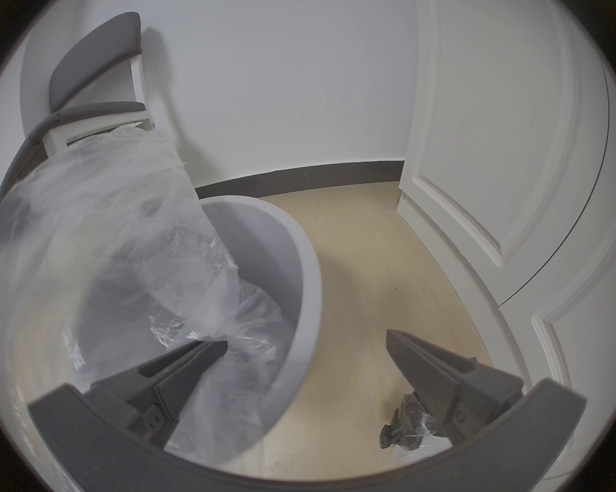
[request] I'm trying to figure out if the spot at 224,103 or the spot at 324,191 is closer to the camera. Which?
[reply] spot at 224,103
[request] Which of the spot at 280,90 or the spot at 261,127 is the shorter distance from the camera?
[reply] spot at 280,90
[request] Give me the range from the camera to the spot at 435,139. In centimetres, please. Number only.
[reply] 28.5
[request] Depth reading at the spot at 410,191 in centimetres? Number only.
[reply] 41.6
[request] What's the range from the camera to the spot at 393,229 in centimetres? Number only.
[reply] 47.5
